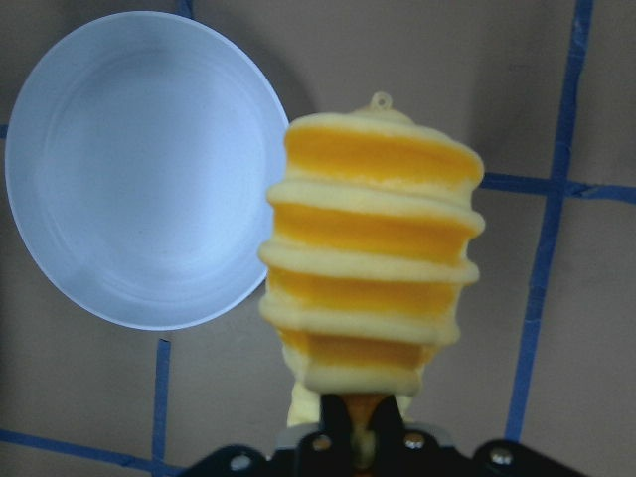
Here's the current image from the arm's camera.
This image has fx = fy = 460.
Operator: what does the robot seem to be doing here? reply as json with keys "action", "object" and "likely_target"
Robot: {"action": "pick and place", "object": "orange and cream ridged item that looks like a toy pastry", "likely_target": "round pale dish"}
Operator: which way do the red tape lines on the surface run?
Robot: the tape is blue, and it runs both ways like a grid
Operator: which of the spot at x=29, y=340 and the spot at x=540, y=398 does the camera see from farther away
Robot: the spot at x=29, y=340
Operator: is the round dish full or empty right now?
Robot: the round dish looks empty.
Operator: What's the depth of the plate seen at x=139, y=169 in this frame?
Robot: about 0.319 meters
Operator: From this vantage point, how far off is the spot at x=44, y=276?
Robot: about 0.345 meters
Operator: I want to know how far the bread seen at x=374, y=257 is from the camera.
Robot: about 0.124 meters
